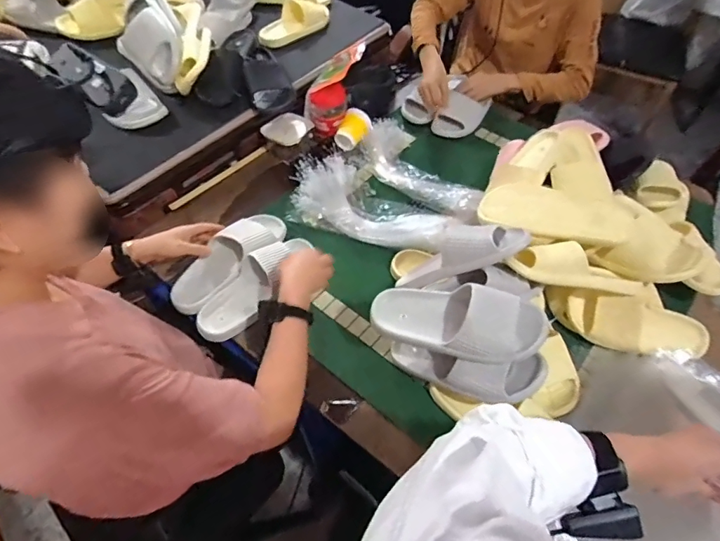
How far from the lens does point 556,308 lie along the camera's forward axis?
2.715 feet

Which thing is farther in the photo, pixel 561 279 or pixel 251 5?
pixel 251 5

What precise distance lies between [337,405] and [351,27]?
1032mm

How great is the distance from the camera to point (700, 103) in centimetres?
176.6

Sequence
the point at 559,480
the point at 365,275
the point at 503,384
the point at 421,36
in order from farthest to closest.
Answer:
1. the point at 421,36
2. the point at 365,275
3. the point at 503,384
4. the point at 559,480

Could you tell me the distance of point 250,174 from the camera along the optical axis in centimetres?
112.0

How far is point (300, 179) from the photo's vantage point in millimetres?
1023

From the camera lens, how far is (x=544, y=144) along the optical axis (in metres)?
0.895

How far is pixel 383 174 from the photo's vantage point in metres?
1.037

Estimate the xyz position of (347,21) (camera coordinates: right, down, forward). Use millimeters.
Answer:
(-32, -690, 1260)

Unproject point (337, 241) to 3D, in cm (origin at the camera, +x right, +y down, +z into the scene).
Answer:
(-4.6, -6.3, 98.0)

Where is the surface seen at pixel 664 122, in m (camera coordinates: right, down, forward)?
(1.377, -0.666, 1.977)

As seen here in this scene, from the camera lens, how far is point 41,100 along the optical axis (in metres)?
0.458

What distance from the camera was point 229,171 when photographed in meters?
1.098

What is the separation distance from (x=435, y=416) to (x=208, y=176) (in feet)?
2.409

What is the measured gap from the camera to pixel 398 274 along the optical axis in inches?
35.27

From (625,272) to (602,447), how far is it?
1.509 ft

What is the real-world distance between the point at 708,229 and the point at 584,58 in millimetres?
515

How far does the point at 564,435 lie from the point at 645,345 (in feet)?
1.521

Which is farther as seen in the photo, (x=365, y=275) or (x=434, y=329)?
(x=365, y=275)

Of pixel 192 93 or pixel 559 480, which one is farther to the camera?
pixel 192 93

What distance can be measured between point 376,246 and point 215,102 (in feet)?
1.670

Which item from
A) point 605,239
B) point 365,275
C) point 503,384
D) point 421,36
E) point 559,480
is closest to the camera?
point 559,480
